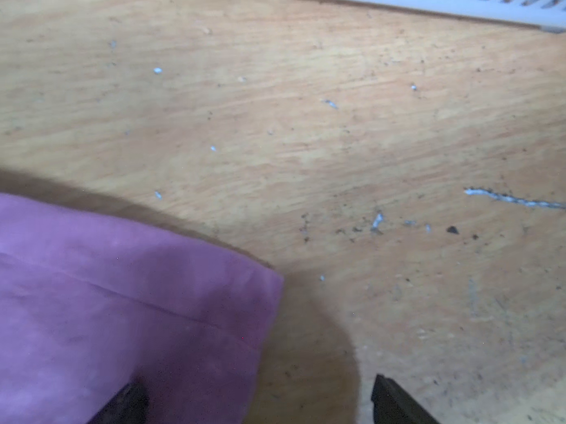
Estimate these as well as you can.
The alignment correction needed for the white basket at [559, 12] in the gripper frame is 5.8 inches right and 4.8 inches up.
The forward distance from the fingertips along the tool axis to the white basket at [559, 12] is 4.1 inches.
